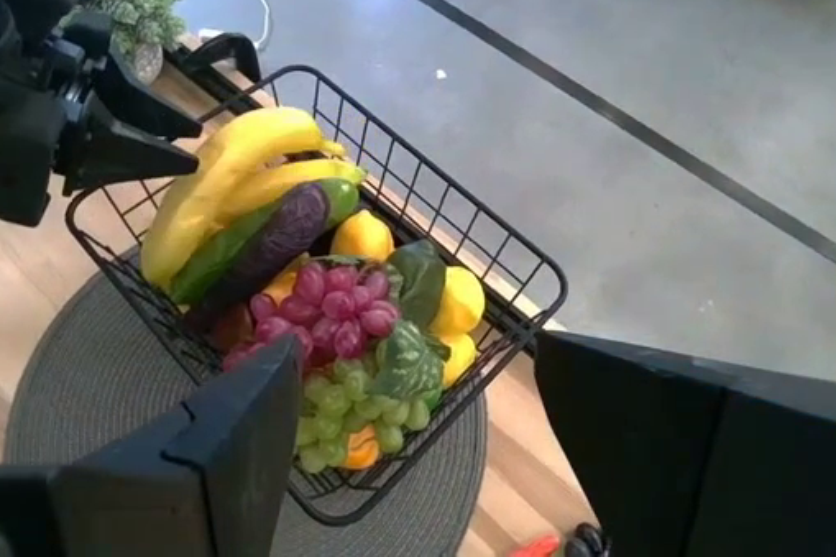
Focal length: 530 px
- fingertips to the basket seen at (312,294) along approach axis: 20.7 cm
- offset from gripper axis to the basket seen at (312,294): Left 4.8 cm; down 7.9 cm
